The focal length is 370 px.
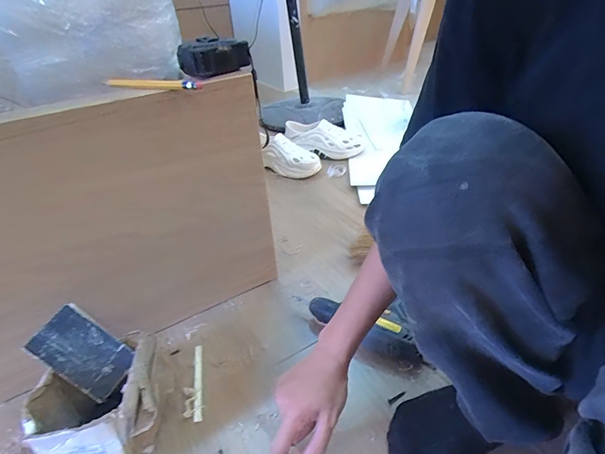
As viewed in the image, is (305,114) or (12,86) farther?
(305,114)

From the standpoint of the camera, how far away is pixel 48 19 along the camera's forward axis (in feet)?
1.364

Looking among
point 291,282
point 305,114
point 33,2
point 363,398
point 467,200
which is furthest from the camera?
point 305,114

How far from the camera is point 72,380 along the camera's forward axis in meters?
0.452

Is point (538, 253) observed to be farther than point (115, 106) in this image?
No

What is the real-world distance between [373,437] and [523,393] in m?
0.200

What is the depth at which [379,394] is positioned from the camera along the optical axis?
0.521 metres

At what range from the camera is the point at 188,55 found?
1.509 feet

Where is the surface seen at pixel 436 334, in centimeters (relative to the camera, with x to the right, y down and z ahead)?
(9.7, 7.8, 26.6)

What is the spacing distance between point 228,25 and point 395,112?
4.389 feet

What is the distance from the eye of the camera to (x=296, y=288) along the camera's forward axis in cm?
69.1

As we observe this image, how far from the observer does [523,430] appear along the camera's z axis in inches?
15.01

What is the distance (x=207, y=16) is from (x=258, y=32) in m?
0.783

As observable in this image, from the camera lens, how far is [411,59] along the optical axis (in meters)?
1.581

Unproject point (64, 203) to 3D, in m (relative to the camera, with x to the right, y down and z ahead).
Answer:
(-0.293, -0.029, 0.451)

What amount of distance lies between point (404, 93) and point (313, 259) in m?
1.107

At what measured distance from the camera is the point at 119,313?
1.837 ft

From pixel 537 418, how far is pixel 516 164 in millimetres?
341

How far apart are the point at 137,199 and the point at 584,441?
1.652 ft

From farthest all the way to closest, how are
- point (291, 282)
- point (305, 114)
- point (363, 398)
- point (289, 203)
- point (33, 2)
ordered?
point (305, 114), point (289, 203), point (291, 282), point (363, 398), point (33, 2)

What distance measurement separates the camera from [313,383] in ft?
1.373

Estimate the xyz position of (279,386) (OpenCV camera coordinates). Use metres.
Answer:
(-0.027, 0.188, 0.434)
